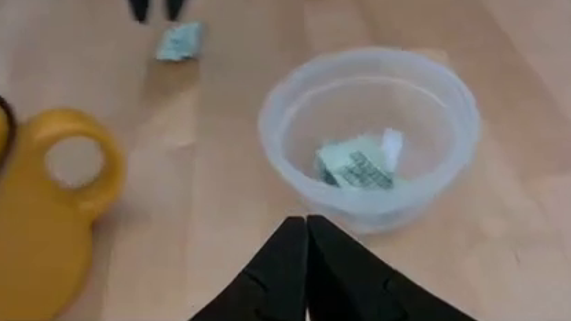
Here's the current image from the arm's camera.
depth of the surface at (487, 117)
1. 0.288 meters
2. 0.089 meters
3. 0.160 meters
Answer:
1
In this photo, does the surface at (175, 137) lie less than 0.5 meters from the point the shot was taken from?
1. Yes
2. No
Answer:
1
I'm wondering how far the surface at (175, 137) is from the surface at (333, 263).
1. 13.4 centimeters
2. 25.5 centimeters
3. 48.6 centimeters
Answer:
2
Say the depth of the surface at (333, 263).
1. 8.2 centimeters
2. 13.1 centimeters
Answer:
1
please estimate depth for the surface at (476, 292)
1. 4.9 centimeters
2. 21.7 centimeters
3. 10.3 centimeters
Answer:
2
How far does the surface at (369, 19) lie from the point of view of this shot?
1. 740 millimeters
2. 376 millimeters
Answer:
2
